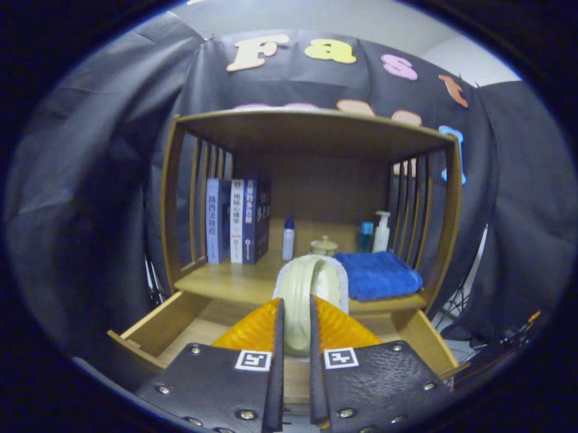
**In three-dimensional space, how far apart are the little lidded jar at (324, 245) and the blue cap at (289, 225)?**
Approx. 11.6 cm.

**Can you tell how far pixel (386, 171) is from the camera?**
Approx. 59.5 cm.

**Find the distance between the wooden drawer at (163, 328) and the white pump bottle at (382, 231).**
Approx. 61.5 cm.

**How much distance separates the camera from the little lidded jar at (324, 245)?**
Approx. 52.5 cm.

